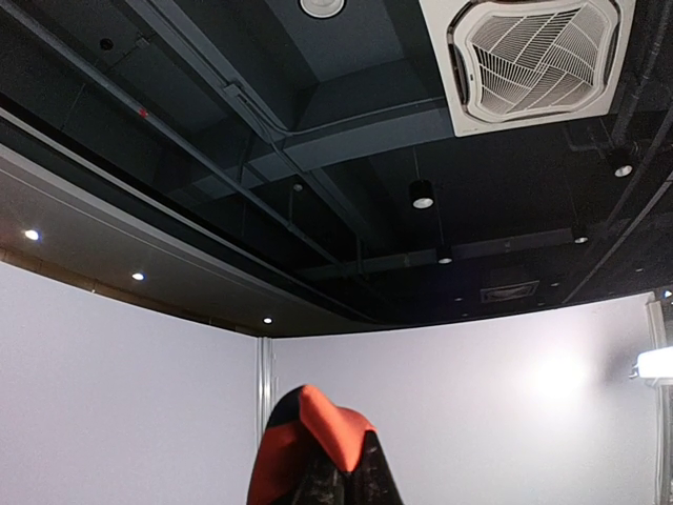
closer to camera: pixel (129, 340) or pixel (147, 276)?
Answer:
Pixel (129, 340).
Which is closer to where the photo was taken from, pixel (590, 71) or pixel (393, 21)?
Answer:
Pixel (590, 71).
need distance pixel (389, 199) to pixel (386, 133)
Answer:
1.24 m.
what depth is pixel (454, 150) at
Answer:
2.54 m.
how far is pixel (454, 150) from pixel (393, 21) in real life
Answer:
1.12 m.
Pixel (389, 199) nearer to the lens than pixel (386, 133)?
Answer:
No.
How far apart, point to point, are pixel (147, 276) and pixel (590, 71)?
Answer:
4.06 m.
